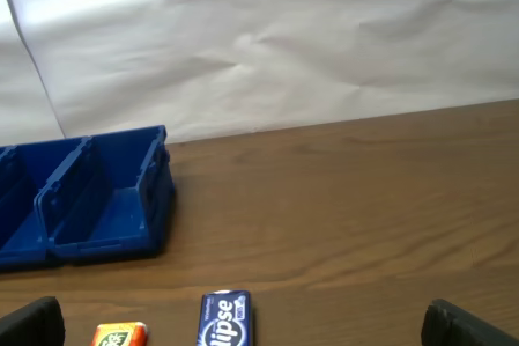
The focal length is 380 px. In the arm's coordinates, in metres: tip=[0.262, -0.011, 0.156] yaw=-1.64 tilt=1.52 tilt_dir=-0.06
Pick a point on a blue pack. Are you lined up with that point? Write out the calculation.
Blue pack: at (223, 338)
Spot straight below the gripper: below the image
Error right in the image ≈ -0.038 m
Error up in the image ≈ 0.102 m
Image right, in the arm's axes = (cos(yaw), sin(yaw)) = (cos(-1.64), sin(-1.64)) = (-0.069, -0.998)
Image up, in the arm's axes = (-sin(yaw), cos(yaw)) = (0.998, -0.069)
Move = error right * image right + error up * image up = -0.038 * (-0.069, -0.998) + 0.102 * (0.998, -0.069) = (0.104, 0.031) m
Goal = tip + move = (0.262, -0.011) + (0.104, 0.031) = (0.366, 0.020) m
Length of the move = sqrt(0.104^2 + 0.031^2) = 0.109 m
Lined up (within 0.02 m)? 0.109 >= 0.02, so no
